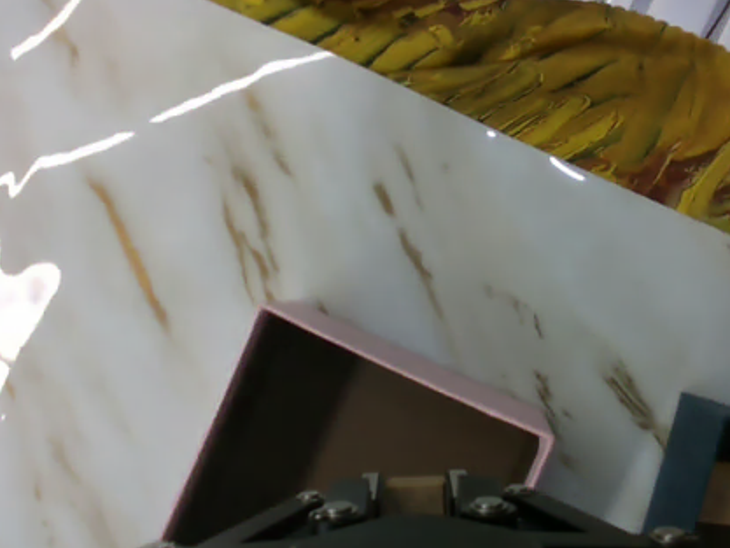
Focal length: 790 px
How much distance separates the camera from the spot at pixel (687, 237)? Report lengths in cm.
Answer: roughly 40 centimetres
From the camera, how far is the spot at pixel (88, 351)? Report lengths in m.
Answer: roughly 0.45 metres
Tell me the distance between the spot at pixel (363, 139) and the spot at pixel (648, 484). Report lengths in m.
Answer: roughly 0.24 metres
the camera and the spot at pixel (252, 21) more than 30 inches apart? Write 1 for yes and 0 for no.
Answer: 0
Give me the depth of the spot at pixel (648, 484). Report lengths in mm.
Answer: roughly 407 millimetres
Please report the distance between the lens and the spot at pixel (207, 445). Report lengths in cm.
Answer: roughly 38 centimetres
